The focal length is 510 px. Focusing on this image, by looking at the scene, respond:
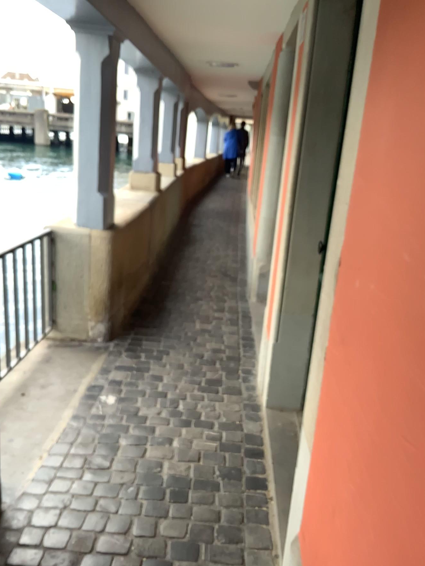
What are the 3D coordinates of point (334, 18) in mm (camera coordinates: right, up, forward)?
(504, 1096, 2129)

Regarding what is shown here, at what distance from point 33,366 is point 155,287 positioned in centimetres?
176

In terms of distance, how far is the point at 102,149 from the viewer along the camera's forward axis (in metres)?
3.07

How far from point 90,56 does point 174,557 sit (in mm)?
2554

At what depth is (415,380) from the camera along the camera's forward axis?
25.9 inches

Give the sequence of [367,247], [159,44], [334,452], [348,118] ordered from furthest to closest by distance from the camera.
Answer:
[159,44] → [348,118] → [334,452] → [367,247]

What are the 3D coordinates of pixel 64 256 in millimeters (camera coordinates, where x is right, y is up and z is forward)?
(-926, 164, 3214)

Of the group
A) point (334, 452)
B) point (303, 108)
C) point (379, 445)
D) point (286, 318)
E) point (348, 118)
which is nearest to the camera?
point (379, 445)

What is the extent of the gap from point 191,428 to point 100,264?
1.27 metres

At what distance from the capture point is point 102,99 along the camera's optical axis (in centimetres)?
296

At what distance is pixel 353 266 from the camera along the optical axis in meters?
1.06

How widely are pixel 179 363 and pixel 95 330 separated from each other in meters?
0.63

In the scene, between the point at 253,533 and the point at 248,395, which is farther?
the point at 248,395

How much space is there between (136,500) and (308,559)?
91cm

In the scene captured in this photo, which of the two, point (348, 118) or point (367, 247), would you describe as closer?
point (367, 247)

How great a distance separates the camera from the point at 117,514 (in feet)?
6.14

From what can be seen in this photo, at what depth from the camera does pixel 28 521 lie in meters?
1.81

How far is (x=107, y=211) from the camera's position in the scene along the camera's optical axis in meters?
3.22

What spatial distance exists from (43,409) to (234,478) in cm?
104

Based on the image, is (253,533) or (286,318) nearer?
(253,533)

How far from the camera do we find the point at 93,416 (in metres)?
2.50

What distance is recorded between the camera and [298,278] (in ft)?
7.79

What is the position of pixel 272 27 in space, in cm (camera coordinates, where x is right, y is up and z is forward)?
(42, 180, 363)
